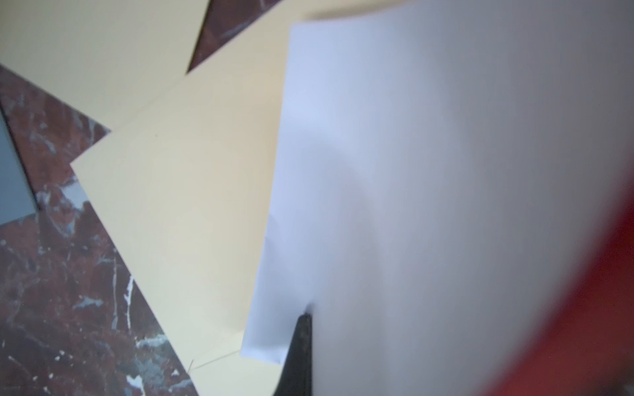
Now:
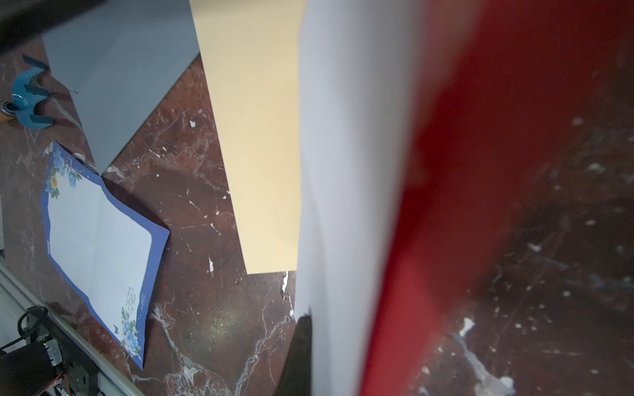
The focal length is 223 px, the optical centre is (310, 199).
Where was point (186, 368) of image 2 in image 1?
out of view
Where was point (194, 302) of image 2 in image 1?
out of view
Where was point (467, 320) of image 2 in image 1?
out of view
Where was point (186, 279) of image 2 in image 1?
out of view
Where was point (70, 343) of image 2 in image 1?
out of view
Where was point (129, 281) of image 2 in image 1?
out of view
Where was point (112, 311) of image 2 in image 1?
out of view
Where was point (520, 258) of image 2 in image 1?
out of view
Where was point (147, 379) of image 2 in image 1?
out of view
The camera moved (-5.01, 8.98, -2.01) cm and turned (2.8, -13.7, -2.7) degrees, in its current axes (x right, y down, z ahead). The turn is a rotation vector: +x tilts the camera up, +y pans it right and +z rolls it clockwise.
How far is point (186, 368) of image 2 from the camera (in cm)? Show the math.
Same point in image 1: out of view, so can't triangulate
Depth ≈ 21.7 cm
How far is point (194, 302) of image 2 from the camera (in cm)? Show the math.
Same point in image 1: out of view, so can't triangulate
Depth ≈ 20.4 cm
